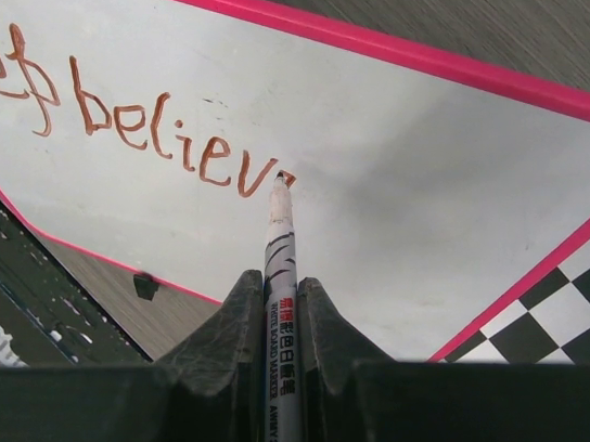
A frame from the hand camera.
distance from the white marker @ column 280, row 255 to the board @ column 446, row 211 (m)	0.083
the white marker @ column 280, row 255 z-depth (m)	0.139
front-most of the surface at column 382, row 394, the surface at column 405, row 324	surface at column 382, row 394
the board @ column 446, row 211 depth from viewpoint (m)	0.188
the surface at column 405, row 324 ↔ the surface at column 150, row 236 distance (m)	0.177
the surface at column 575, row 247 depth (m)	0.177
